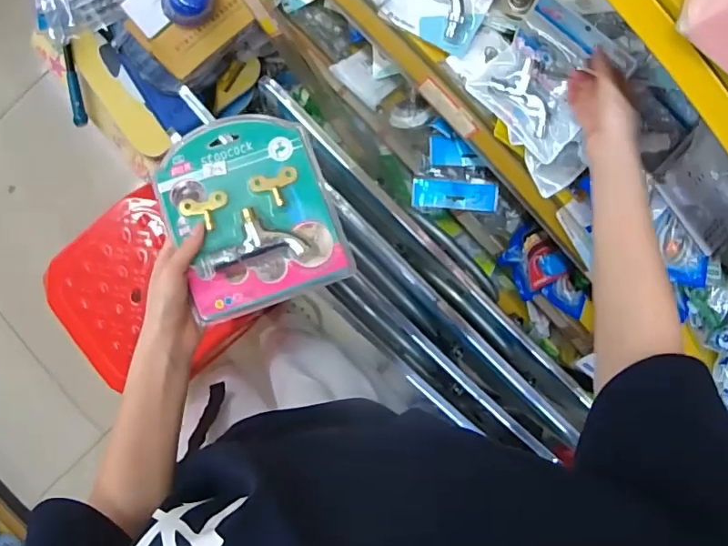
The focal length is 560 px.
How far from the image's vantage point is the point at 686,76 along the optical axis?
33.2cm

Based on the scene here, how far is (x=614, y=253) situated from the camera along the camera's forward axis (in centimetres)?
42.4

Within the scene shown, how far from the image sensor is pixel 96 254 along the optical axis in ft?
2.76

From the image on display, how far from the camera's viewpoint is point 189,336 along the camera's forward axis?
45.6cm

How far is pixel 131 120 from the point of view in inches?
38.11

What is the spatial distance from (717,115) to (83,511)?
0.53m

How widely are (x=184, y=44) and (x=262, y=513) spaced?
782 millimetres

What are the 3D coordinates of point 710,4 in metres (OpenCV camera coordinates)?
(0.218, -0.159, 0.269)

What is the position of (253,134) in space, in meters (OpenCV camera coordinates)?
(-0.101, -0.124, 0.490)

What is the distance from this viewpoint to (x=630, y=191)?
0.44 metres

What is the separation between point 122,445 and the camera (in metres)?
0.39

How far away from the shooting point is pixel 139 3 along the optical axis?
30.85 inches

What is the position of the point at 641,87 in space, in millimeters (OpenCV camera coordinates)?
(333, -212, 578)

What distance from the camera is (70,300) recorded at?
2.746ft
